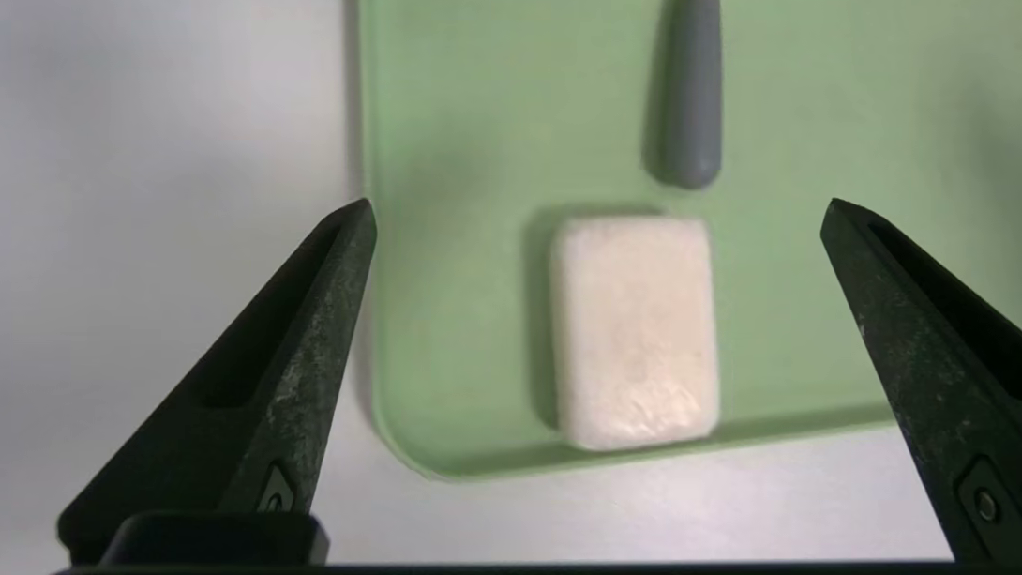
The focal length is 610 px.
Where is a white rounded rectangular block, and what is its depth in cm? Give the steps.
Position in the image: (632, 282)
Endpoints: (627, 217), (642, 446)
Apparent span = √((642 − 627)² + (446 − 217)²) = 229 px
Physical span ≈ 8.6 cm
Depth = focal length × physical span / apparent span = 610 × 8.6 / 229 = 22.9 cm
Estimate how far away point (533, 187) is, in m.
0.253
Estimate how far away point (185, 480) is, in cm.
6.4
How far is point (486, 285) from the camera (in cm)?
24.5
